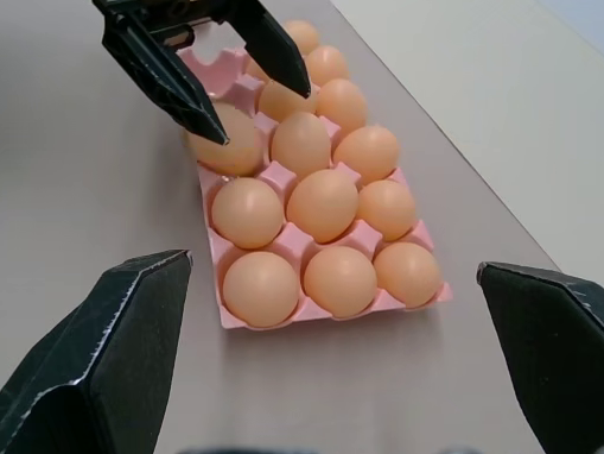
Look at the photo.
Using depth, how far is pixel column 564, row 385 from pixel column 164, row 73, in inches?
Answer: 8.2 inches
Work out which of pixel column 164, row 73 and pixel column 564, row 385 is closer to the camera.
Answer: pixel column 564, row 385
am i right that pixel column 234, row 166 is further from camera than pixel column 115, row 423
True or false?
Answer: true
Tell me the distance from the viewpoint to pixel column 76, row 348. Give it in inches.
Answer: 2.4 inches
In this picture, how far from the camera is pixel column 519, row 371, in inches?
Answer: 3.4 inches
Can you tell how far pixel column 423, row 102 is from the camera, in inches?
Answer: 17.5 inches
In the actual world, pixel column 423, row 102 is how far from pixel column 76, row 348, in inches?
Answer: 17.0 inches
